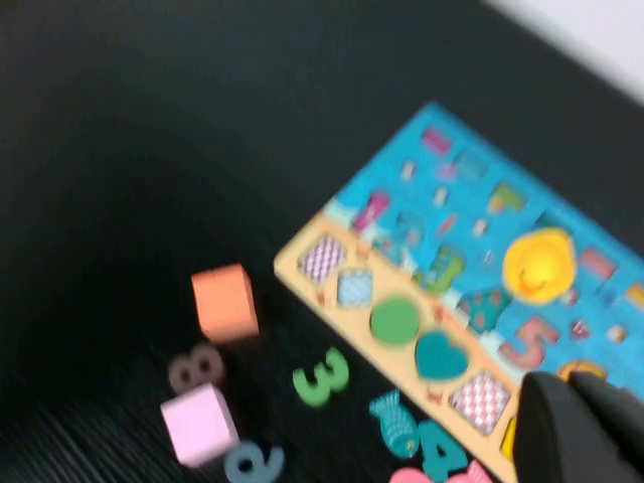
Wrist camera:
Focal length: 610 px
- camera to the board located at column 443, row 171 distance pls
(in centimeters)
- Maybe 49.8 centimeters.
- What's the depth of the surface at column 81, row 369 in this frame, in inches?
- I'd say 18.0 inches.
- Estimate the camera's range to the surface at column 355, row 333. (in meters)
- 0.452 meters or so.
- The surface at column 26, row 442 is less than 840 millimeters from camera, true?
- yes
